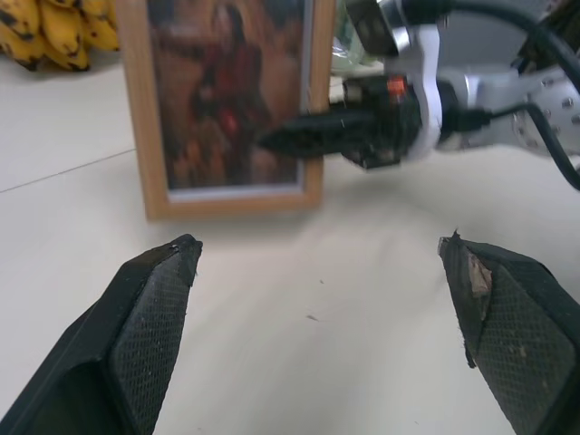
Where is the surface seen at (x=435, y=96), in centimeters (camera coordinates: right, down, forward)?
(9.2, -7.7, 22.4)

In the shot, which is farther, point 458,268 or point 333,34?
point 333,34

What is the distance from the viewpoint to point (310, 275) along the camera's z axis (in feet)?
0.847

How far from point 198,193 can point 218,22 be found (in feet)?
0.342

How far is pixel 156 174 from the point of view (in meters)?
0.228

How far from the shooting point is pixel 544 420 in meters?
0.061

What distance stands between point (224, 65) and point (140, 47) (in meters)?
0.047

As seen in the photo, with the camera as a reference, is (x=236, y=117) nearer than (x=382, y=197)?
Yes

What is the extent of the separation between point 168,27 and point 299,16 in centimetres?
7.5

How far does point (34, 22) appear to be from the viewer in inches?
15.49

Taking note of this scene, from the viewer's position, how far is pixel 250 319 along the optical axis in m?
0.222

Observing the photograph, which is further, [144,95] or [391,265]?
[391,265]

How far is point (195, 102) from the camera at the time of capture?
0.217 m

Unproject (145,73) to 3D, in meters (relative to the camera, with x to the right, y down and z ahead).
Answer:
(-0.083, -0.083, 0.204)

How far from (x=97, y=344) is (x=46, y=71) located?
0.482 meters

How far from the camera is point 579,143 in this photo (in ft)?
0.746

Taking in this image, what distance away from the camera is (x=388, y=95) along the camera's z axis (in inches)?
8.58

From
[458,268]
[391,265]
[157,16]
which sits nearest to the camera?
[458,268]

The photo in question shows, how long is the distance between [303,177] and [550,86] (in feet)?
0.558

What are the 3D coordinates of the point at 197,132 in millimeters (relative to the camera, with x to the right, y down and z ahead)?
(-58, -54, 224)

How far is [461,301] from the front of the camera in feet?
0.293

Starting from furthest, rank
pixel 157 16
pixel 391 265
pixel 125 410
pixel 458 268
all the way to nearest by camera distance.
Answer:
pixel 391 265, pixel 157 16, pixel 458 268, pixel 125 410

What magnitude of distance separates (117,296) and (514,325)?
7.7 cm
